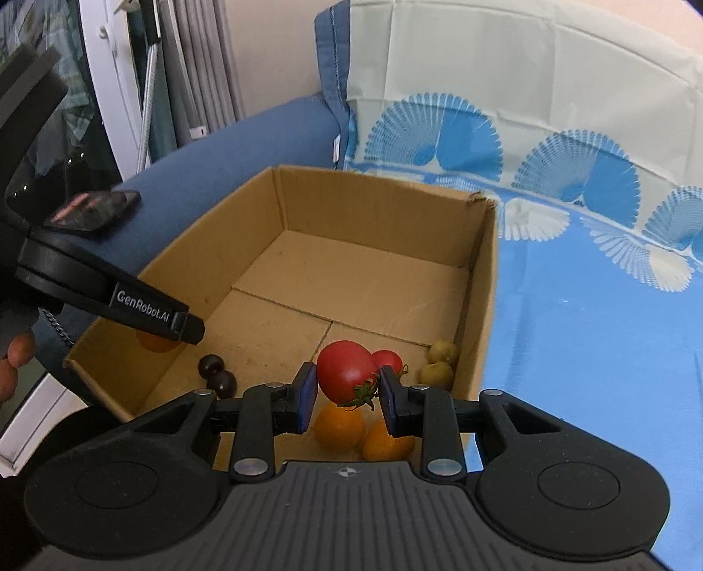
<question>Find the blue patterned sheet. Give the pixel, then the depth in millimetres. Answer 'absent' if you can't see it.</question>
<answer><593, 330>, 326 mm</answer>
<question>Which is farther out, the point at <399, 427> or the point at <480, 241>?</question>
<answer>The point at <480, 241>.</answer>
